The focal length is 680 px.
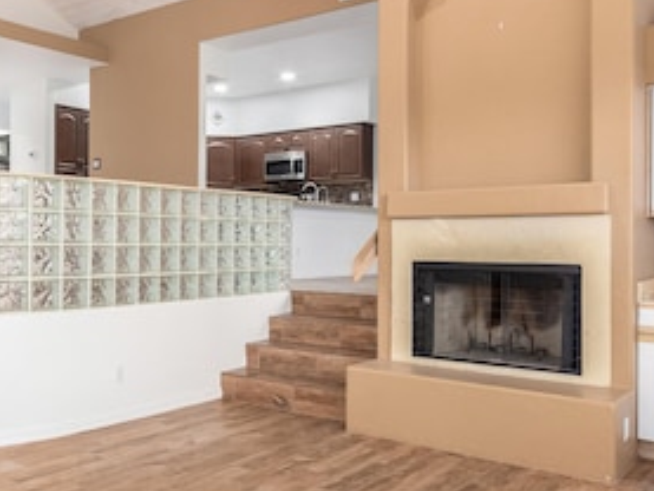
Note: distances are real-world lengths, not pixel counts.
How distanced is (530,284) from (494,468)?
108 cm

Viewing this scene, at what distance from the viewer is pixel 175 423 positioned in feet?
14.0

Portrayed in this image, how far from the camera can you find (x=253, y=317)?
17.6ft

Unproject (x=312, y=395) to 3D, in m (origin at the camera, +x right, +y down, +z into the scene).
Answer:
(-0.12, 1.00, 4.58)

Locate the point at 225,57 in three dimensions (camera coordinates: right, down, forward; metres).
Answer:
(-1.13, -2.04, 7.32)

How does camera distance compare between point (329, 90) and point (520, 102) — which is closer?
point (520, 102)

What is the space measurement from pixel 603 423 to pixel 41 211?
10.5 ft

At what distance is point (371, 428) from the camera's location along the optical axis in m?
4.13

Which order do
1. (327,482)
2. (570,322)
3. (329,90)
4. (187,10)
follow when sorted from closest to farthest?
1. (327,482)
2. (570,322)
3. (187,10)
4. (329,90)

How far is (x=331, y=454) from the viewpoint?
3.77 metres

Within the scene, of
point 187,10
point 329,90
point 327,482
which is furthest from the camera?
point 329,90

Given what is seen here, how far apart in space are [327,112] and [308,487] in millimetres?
7680

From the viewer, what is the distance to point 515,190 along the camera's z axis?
402cm

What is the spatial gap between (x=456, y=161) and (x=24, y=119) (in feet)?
21.9

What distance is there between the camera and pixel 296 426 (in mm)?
4332

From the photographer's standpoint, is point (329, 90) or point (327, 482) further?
point (329, 90)

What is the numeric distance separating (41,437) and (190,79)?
4.09 metres

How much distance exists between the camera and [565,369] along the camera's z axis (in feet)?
13.0

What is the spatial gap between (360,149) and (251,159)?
1988 millimetres

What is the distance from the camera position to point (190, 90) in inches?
267

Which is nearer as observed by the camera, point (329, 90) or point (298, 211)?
point (298, 211)

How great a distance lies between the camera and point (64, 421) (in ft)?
13.0

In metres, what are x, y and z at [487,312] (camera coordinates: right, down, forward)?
(0.94, 0.40, 4.27)
